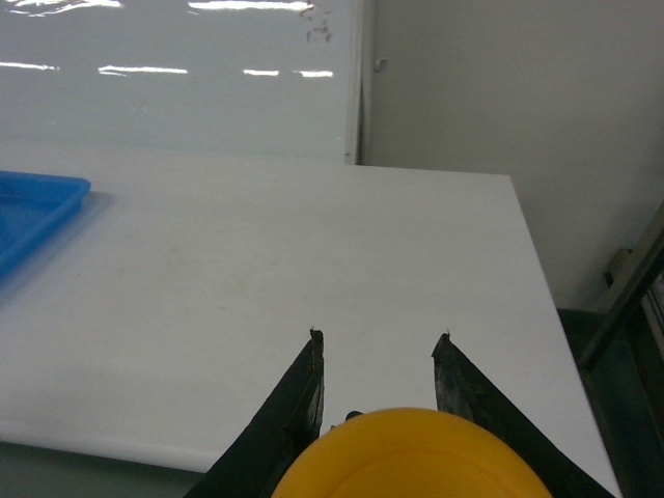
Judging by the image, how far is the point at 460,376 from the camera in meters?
0.083

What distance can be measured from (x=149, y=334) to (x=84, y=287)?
0.114 m

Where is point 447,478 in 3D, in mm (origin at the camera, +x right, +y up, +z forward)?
(16, -33, 62)

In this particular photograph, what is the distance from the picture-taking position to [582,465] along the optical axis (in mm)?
326

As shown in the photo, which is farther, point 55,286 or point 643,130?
point 643,130

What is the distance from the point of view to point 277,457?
63mm

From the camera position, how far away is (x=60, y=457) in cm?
33.7

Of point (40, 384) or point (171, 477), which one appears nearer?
point (171, 477)

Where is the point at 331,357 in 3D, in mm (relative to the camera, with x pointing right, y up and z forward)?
(-7, -91, 395)

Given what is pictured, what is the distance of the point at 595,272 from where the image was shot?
1.126 metres

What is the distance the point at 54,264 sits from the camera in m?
0.492

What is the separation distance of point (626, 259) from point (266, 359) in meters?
1.019

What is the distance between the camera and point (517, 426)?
70mm

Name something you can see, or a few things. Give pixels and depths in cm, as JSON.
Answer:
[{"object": "yellow button", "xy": [410, 457], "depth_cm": 6.2}]

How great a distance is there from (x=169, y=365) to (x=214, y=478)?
1.190 feet

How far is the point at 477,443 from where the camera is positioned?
0.066m

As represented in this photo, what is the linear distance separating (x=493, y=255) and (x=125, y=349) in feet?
1.389

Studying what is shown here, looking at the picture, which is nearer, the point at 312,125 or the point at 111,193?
the point at 111,193
